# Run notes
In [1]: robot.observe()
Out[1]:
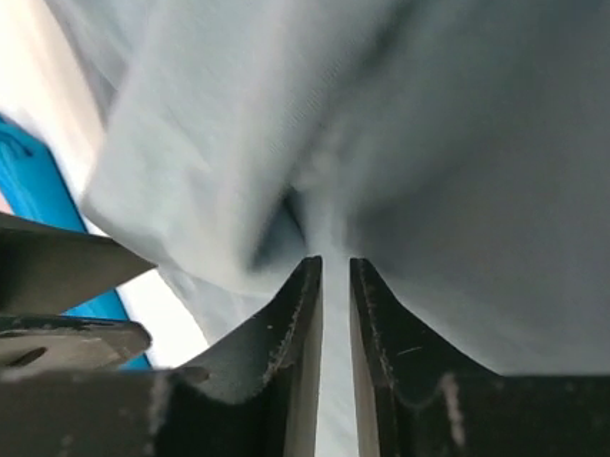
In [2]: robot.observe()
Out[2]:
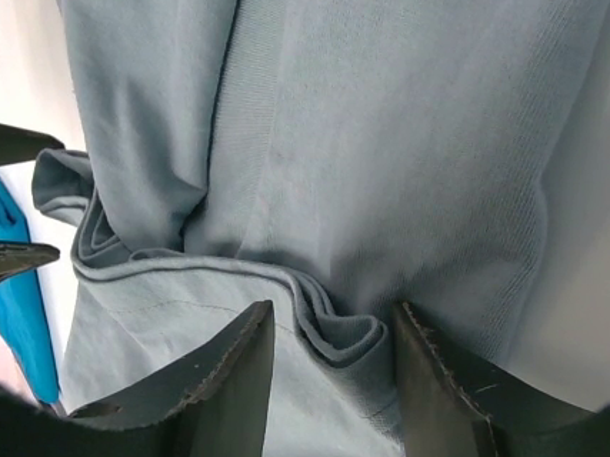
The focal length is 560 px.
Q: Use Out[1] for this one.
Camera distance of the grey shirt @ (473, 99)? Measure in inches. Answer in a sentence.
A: I'd say 4 inches.
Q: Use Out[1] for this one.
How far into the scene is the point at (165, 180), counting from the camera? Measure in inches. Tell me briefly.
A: 7 inches, roughly.
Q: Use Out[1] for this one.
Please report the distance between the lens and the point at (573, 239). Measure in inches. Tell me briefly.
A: Close to 4 inches.
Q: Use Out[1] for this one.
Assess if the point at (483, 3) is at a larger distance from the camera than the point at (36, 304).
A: no
